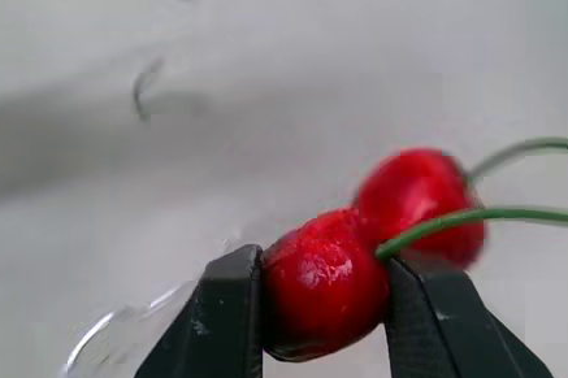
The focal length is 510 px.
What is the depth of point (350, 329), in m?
0.083
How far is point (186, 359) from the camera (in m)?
0.065
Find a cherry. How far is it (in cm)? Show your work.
Position in the image: (325, 282)
Edge pixels: (287, 236), (344, 345)
Span in pixels = sqrt((344 - 287)^2 + (345 - 236)^2) = 123 px
Real span ≈ 2.1 cm
Distance from the camera = focal length * real span / span in pixels = 510 * 2.1 / 123 = 8.7 cm
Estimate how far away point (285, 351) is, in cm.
9.0
